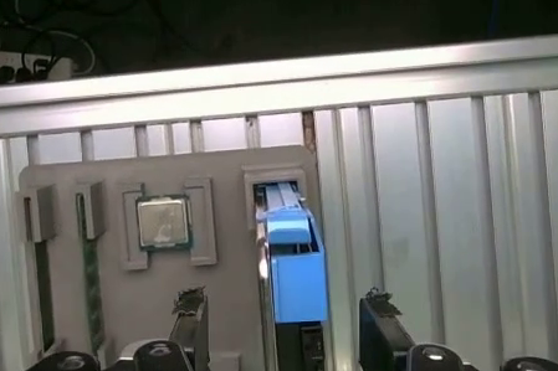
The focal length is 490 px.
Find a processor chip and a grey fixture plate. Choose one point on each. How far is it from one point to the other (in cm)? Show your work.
Processor chip: pixel (163, 220), depth ≈ 33.0 cm
Grey fixture plate: pixel (230, 175), depth ≈ 34.1 cm
Offset across the image ≈ 5.3 cm
Depth offset = 34.1 - 33.0 = 1.1 cm
Straight-line distance = √(offset across the image² + depth offset²) = √(5.3² + 1.1²) = 5.4 cm
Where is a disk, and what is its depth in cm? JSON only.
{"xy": [293, 266], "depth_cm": 19.0}
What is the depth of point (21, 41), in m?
1.19
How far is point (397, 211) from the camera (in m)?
0.34
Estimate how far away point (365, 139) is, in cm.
34.7
